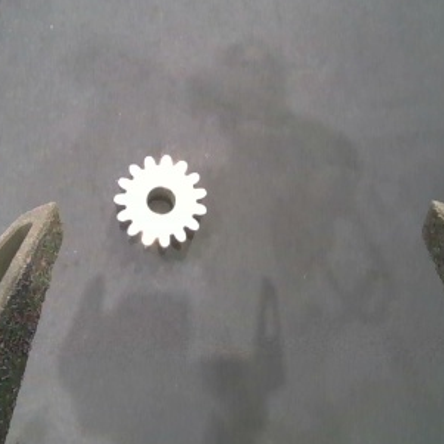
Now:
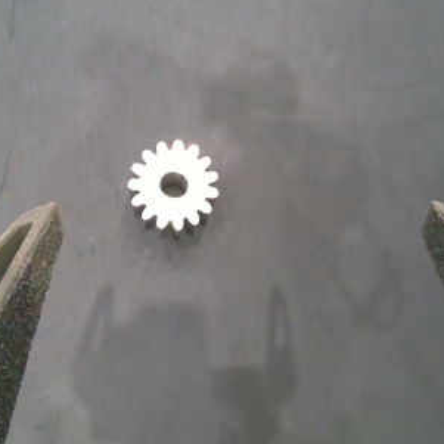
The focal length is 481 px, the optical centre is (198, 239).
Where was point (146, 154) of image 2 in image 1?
[134, 168]
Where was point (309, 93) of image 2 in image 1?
[300, 107]
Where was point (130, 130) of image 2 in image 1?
[118, 140]
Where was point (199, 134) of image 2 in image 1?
[189, 147]
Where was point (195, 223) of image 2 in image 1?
[182, 240]
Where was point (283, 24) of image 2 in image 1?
[277, 34]
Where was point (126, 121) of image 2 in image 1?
[113, 130]
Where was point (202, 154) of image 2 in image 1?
[191, 169]
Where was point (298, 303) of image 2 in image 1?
[284, 320]
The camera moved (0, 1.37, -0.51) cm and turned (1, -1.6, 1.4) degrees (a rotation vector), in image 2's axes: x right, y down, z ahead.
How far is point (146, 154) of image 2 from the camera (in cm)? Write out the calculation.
In image 1: (134, 168)
Lens distortion: small
Corrected for the turn = (134, 168) rotated by (-1, 1.6, -1.4) degrees = (146, 178)
Shift in y = 178 - 154 = 24 px
Pixels from centre = 178 - 239 = -61 px
Depth = (focal length × move down - pixels from centre × move ahead) / shift = (481 × 1.37 - (-61) × (-0.51)) / 24 = (658.97 - 31.11) / 24 = 627.86 / 24 = 26.2 cm
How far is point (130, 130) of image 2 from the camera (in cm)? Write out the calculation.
In image 1: (118, 140)
Lens distortion: small
Corrected for the turn = (118, 140) rotated by (-1, 1.6, -1.4) degrees = (130, 151)
Shift in y = 151 - 130 = 21 px
Pixels from centre = 151 - 239 = -88 px
Depth = (focal length × move down - pixels from centre × move ahead) / shift = (481 × 1.37 - (-88) × (-0.51)) / 21 = (658.97 - 44.88) / 21 = 614.09 / 21 = 29.2 cm
